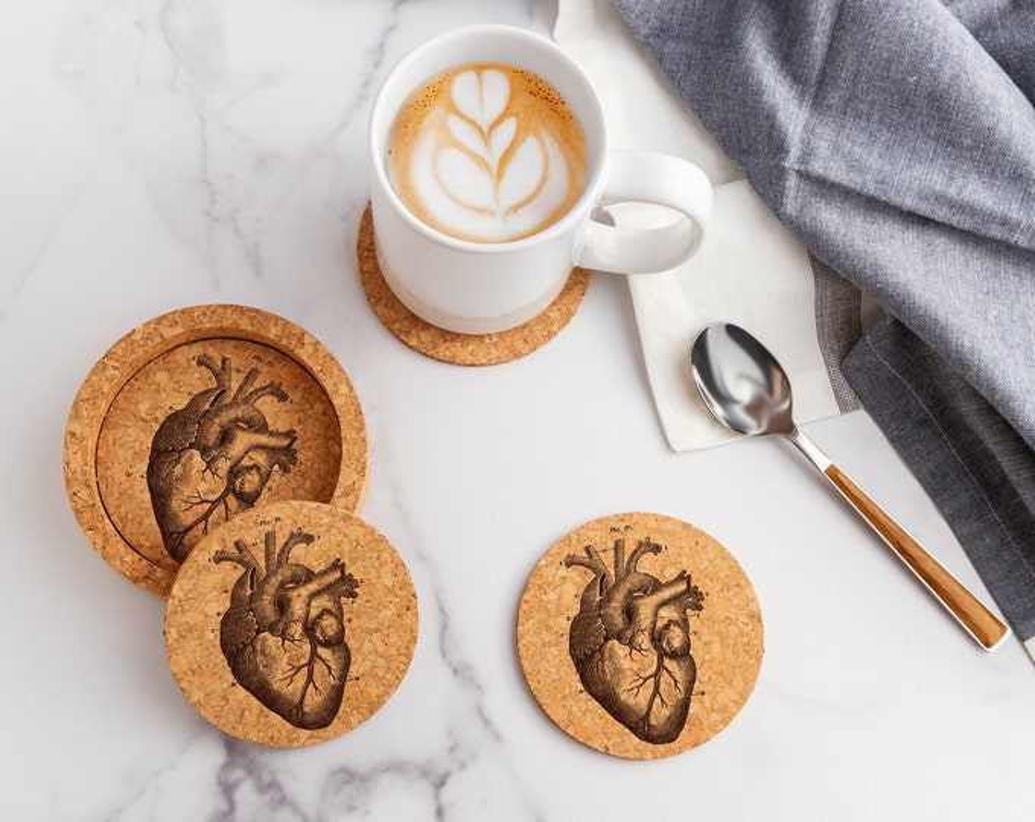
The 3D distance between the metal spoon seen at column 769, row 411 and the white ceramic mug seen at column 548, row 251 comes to 0.121 metres.
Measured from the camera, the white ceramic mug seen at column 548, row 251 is 0.567 metres away.
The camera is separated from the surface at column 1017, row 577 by 0.625 metres.
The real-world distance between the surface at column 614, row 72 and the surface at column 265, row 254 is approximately 0.160 metres.
